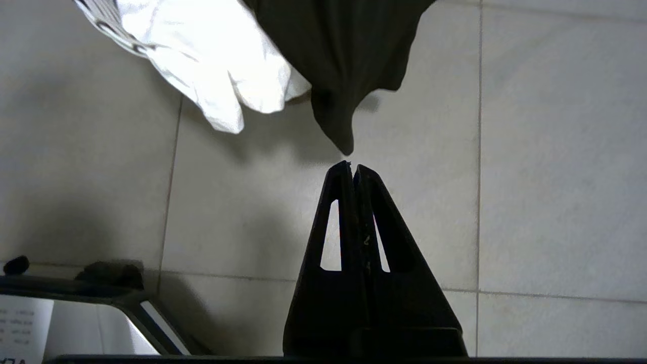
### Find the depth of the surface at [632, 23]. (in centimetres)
Its depth is about 68.2 cm.

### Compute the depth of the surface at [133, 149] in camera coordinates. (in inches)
Close to 23.7 in.

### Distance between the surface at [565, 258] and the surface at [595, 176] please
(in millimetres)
Just about 175 mm.

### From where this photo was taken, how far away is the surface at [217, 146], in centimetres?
Looks like 61.0 cm.

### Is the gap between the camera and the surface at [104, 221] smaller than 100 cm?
yes

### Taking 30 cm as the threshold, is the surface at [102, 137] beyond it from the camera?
yes

